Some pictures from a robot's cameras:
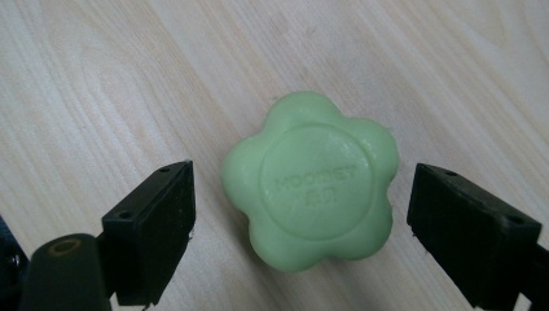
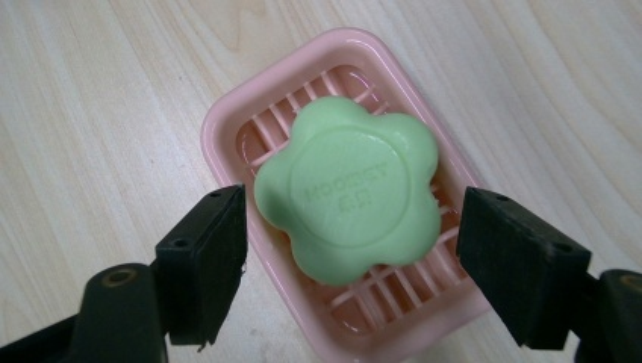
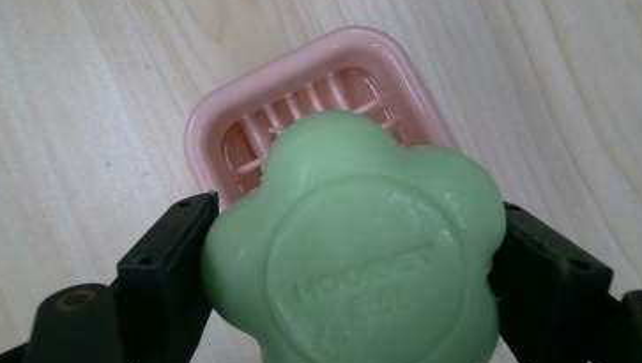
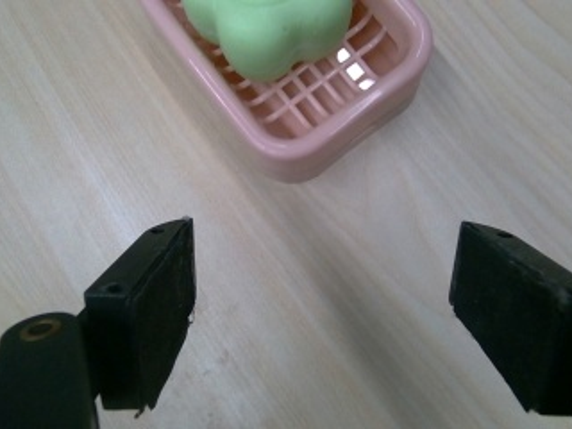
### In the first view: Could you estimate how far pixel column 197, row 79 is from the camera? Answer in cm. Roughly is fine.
In camera coordinates, pixel column 197, row 79 has a depth of 13 cm.

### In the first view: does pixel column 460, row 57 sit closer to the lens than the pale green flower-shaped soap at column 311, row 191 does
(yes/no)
No.

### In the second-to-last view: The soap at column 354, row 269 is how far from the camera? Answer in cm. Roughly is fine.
Looking through the camera, the soap at column 354, row 269 is about 7 cm away.

